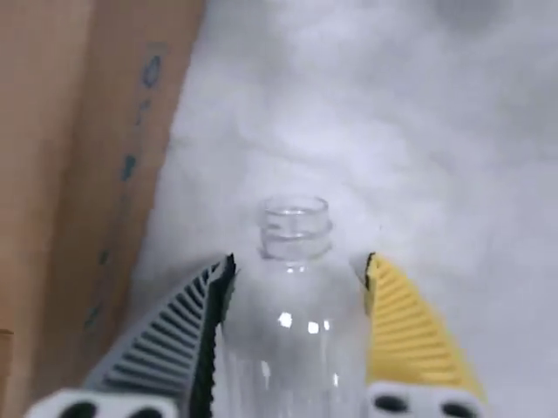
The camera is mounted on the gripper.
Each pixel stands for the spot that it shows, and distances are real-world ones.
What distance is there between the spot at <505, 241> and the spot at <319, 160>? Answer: 6.4 centimetres.
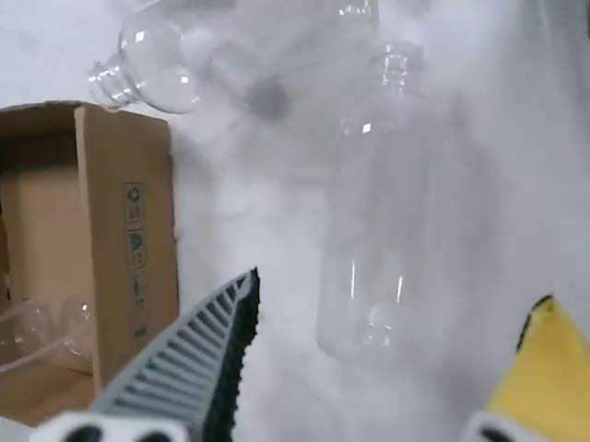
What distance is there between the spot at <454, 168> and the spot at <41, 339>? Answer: 29.6 centimetres.
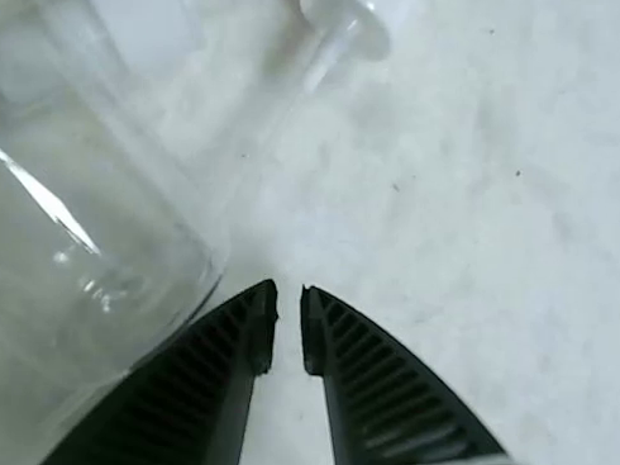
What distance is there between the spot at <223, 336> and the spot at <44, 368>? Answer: 6.0 centimetres.
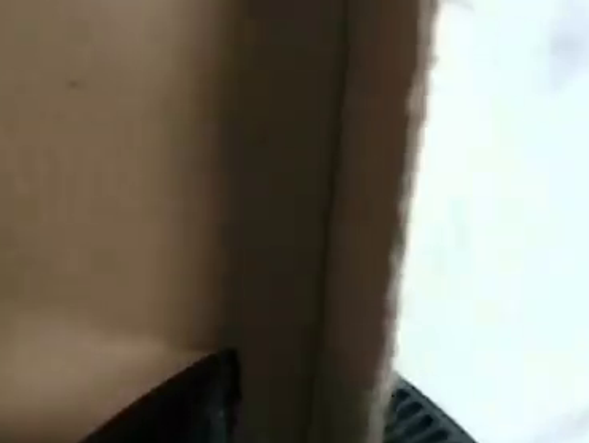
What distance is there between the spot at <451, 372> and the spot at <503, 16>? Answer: 6.5 centimetres.
